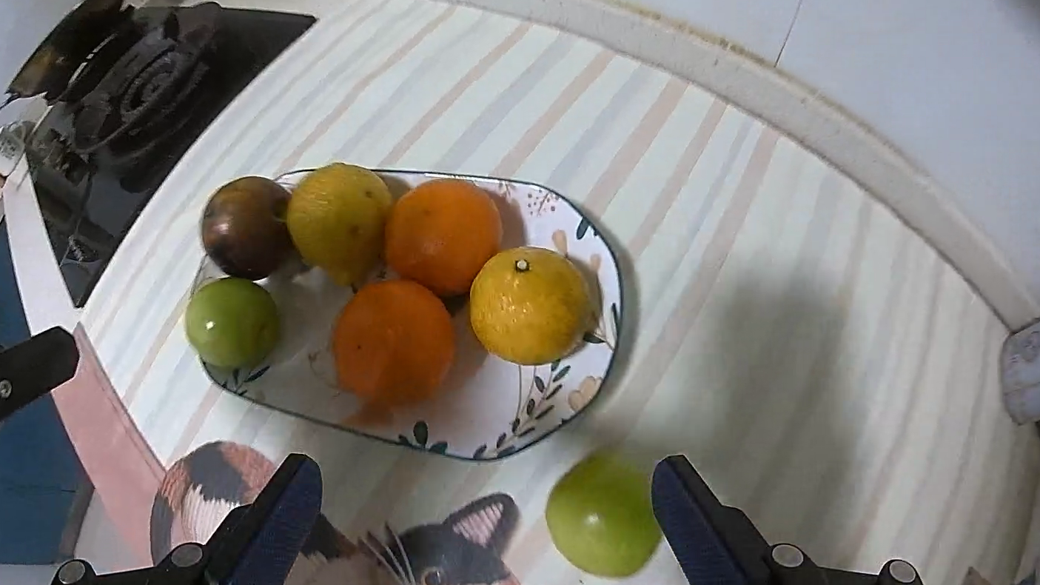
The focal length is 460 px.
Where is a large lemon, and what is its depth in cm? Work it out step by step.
Location: (531, 298)
Opposite edges: (470, 305), (591, 305)
Span in the image = 591 − 470 = 121 px
Real span ≈ 5.6 cm
Depth = focal length × real span ÷ span in the image = 460 × 5.6 ÷ 121 = 21.3 cm
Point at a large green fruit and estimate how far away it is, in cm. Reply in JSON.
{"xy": [600, 522], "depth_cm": 18.1}
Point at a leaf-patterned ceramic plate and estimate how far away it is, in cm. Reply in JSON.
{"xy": [494, 408], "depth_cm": 23.7}
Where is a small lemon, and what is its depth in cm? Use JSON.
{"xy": [341, 204], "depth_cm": 22.7}
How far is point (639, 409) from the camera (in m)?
0.236
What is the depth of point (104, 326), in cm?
31.7
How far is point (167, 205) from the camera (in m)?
0.342
